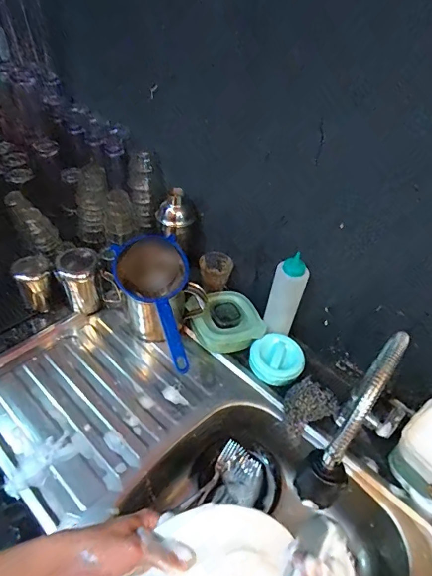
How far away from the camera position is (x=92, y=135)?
931mm

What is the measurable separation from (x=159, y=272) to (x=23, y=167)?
476 millimetres

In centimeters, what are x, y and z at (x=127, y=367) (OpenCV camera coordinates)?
(-18.3, 16.5, 80.6)

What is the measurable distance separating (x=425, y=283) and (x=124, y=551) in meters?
0.517

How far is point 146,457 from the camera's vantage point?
60.4 centimetres

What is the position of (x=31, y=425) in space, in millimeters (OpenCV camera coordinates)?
(-312, 232, 654)

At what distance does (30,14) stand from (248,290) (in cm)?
75.6

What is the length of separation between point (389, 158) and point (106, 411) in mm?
594

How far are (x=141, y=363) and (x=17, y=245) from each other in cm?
36.8

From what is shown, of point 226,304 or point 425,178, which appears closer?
point 425,178

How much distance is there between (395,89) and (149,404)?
0.611m

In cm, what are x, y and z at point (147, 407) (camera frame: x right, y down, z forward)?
(-11.8, 20.7, 66.8)

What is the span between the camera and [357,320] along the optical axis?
0.694 m

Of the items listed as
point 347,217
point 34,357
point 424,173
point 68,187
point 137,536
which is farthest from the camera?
point 68,187

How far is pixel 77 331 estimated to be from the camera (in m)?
0.771

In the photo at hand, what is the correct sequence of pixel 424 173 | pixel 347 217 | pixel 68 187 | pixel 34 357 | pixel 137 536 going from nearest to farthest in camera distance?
1. pixel 137 536
2. pixel 424 173
3. pixel 347 217
4. pixel 34 357
5. pixel 68 187

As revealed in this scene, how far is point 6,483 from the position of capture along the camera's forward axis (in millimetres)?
560

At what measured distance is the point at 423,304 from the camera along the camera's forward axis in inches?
23.38

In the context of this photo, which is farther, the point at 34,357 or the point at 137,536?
the point at 34,357

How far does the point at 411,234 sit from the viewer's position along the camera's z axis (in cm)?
56.6

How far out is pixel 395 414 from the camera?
1.960 feet

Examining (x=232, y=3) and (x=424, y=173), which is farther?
(x=232, y=3)

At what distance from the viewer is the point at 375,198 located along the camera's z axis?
580 millimetres
